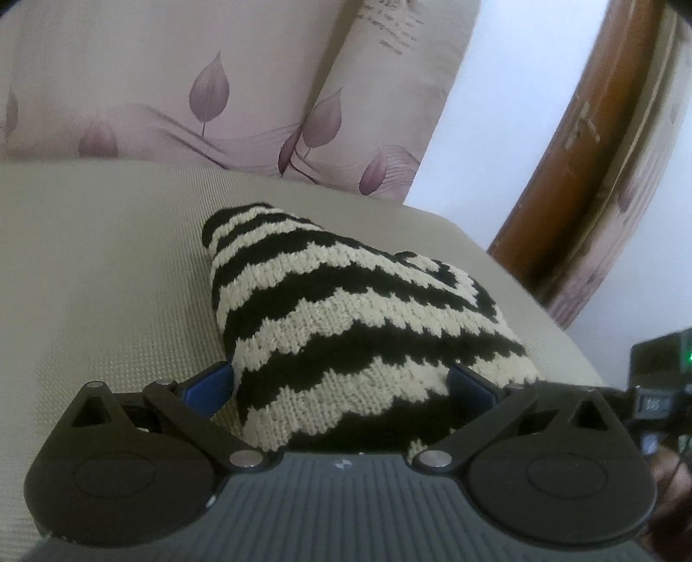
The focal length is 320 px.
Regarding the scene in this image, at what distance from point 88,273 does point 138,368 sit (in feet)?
0.297

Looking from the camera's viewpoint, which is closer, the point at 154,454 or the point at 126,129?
the point at 154,454

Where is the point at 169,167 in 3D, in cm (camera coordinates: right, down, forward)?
(-22.0, -15.3, 34.7)

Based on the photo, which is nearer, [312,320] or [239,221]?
[312,320]

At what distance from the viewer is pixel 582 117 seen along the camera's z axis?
26.01 inches

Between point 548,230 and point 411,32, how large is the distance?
2.949ft

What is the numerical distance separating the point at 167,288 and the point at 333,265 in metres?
0.130

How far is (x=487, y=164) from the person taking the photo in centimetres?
64.7

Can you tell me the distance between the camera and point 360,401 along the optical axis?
0.369ft

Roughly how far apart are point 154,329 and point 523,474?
199mm

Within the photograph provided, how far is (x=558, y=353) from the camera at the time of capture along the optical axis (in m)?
0.391

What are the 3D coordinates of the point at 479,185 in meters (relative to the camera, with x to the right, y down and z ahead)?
(0.320, -0.241, 0.683)

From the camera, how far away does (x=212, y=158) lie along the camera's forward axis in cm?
39.4

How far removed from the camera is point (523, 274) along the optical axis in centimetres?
109.6

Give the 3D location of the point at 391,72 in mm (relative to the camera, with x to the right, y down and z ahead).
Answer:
(71, -316, 394)

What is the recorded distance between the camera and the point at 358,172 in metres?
0.513

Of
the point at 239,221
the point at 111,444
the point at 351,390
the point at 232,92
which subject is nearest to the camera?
the point at 111,444

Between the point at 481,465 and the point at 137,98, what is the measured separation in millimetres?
435

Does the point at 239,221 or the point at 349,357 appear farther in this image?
the point at 239,221

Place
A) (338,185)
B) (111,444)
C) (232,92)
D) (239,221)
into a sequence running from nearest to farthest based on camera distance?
(111,444), (239,221), (232,92), (338,185)

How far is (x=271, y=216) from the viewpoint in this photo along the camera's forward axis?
0.204m

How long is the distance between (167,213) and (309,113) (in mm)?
244

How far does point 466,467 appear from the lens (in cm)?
5.9
